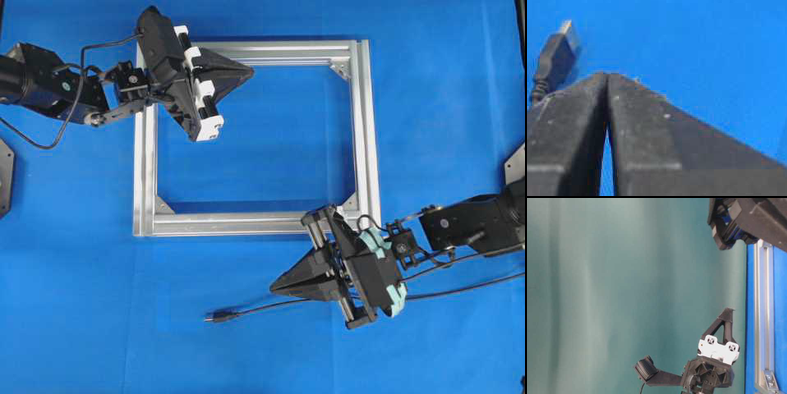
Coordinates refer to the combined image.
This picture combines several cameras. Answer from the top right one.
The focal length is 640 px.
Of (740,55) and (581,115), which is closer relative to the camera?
(581,115)

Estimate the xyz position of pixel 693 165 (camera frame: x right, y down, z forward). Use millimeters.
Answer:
(5, 9, 85)

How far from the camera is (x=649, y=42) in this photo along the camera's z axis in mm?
309

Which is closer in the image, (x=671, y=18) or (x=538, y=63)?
(x=538, y=63)

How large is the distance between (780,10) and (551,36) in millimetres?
135

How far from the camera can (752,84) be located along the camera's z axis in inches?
12.21

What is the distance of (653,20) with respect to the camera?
319 millimetres

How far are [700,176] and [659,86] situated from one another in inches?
8.42

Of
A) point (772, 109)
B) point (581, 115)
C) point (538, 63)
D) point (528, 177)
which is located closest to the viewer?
point (528, 177)

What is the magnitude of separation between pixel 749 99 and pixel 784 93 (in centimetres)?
1.9

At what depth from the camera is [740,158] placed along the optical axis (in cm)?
8.9

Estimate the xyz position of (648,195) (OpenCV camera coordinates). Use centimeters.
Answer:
(-0.1, 1.2, 7.7)

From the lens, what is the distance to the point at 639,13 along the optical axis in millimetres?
319

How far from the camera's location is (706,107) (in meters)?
0.294

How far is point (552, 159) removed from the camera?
0.087 metres

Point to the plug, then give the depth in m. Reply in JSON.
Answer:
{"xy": [557, 53], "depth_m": 0.268}

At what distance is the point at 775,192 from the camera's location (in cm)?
7.9

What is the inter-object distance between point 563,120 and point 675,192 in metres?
0.037
